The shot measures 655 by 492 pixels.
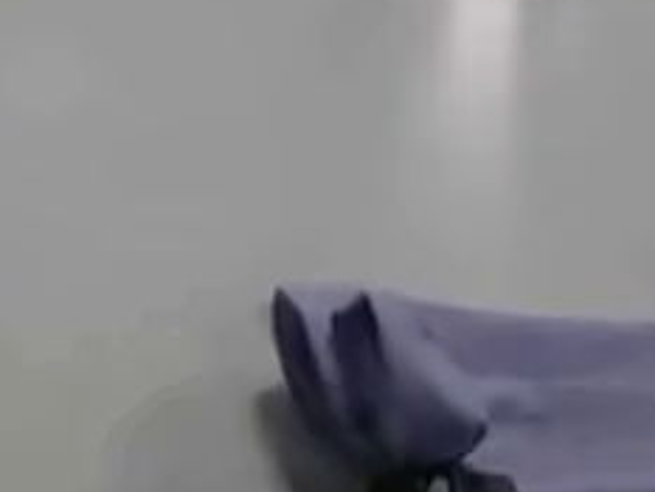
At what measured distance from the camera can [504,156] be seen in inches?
14.46

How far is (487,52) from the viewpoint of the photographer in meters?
0.455

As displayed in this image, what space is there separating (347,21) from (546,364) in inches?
10.76

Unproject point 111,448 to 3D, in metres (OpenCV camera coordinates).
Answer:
(-0.055, 0.051, 0.238)

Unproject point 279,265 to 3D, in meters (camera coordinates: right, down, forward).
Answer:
(-0.015, 0.006, 0.304)

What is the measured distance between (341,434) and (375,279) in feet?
0.245

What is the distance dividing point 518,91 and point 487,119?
0.113 feet

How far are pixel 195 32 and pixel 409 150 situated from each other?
16.1 centimetres

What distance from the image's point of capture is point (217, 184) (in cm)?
34.9

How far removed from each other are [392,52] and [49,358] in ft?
0.827

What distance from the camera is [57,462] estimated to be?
0.235 meters

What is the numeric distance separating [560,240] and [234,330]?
0.118 m

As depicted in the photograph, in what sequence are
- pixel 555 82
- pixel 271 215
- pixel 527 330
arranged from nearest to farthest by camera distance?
pixel 527 330 → pixel 271 215 → pixel 555 82

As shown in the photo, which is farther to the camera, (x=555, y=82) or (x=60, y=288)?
(x=555, y=82)

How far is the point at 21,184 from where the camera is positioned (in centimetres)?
35.1

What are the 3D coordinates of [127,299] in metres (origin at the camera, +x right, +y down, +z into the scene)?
(-0.061, 0.017, 0.291)

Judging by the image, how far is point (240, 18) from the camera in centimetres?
49.1

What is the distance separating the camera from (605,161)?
0.362 metres

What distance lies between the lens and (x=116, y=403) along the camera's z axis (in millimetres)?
252

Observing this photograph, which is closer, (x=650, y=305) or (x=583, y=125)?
(x=650, y=305)

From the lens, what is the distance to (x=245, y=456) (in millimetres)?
235

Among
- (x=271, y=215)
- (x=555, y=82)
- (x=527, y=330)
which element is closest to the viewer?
(x=527, y=330)
